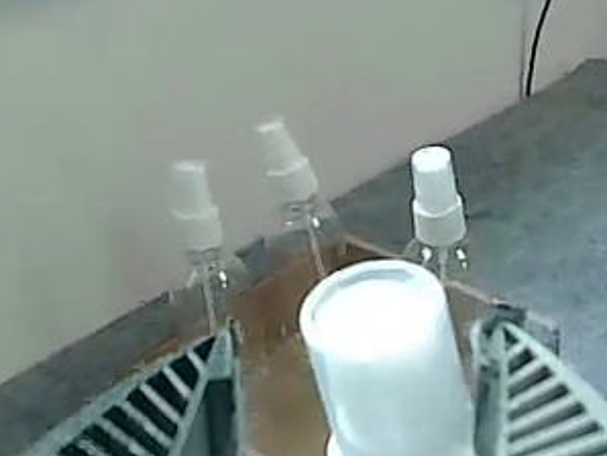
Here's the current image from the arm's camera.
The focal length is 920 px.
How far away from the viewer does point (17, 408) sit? Looks like 53.6 centimeters.
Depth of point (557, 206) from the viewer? About 60.5 centimeters.
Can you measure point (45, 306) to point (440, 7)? I get 34.7 centimeters.
